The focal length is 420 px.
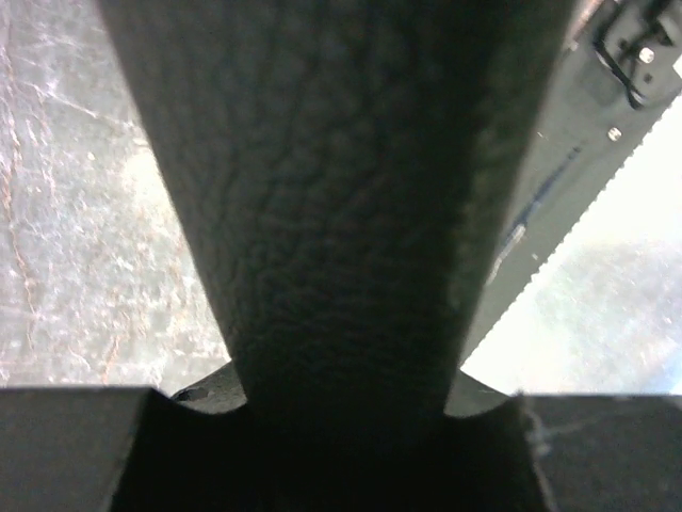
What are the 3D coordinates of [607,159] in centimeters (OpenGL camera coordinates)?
(20.8, 7.8, -33.0)

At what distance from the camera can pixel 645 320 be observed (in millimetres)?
451

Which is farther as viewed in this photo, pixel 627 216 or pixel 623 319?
pixel 623 319

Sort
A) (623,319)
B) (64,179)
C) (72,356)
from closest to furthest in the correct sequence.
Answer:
(64,179)
(72,356)
(623,319)

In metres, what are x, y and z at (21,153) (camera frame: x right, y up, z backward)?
(-0.170, 0.055, -0.216)

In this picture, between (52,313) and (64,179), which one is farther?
(52,313)

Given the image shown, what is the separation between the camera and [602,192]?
1.131 feet

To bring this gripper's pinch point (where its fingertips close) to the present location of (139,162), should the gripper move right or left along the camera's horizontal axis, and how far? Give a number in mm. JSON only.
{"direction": "left", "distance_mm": 116}

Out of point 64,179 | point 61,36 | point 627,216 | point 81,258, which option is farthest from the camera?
point 627,216

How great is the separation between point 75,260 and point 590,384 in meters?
0.519

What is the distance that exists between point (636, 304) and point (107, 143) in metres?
0.493

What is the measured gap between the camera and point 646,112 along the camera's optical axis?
0.320 m

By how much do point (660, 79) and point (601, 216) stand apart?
110mm

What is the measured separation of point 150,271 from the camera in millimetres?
266

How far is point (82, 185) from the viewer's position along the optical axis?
0.231 meters

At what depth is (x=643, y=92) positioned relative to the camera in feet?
0.993

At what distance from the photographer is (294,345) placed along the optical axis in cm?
6.3

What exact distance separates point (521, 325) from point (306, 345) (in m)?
0.375

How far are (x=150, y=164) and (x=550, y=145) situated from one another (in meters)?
0.276

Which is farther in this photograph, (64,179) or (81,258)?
(81,258)

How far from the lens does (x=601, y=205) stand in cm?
35.1

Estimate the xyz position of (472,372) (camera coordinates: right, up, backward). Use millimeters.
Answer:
(121, -112, -404)

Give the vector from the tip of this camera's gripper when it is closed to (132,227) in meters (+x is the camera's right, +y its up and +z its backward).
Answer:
(-0.128, 0.037, -0.101)

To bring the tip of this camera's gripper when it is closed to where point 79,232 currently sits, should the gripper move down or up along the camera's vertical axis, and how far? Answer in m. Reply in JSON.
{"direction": "up", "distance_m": 0.034}

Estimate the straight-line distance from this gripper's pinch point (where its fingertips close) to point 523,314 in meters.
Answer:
0.291

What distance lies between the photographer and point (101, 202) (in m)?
0.238

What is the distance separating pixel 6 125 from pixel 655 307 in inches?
22.52
